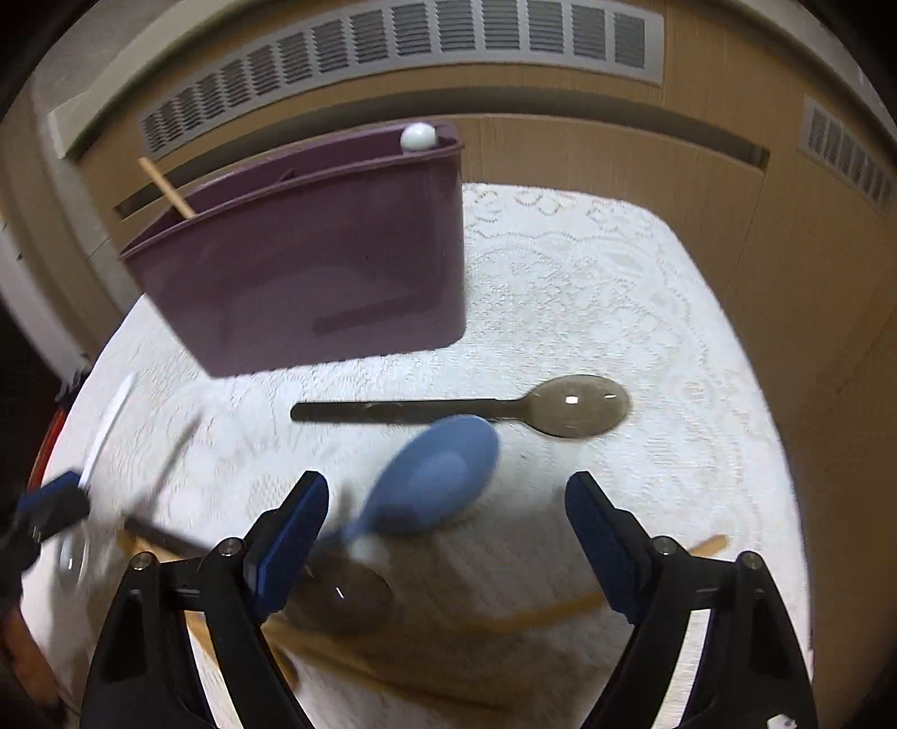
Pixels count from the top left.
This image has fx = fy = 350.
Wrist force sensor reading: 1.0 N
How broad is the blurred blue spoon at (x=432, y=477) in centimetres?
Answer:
4
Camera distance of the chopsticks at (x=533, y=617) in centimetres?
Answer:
10
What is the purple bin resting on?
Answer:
The purple bin is resting on a white lace-patterned tablecloth.
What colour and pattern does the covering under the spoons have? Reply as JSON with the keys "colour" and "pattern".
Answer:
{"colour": "white", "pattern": "lace"}
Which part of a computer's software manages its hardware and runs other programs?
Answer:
The operating system
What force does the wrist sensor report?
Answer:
The wrist sensor reports a force of 1.0 N.
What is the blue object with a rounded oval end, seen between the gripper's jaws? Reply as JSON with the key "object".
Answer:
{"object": "spoon"}
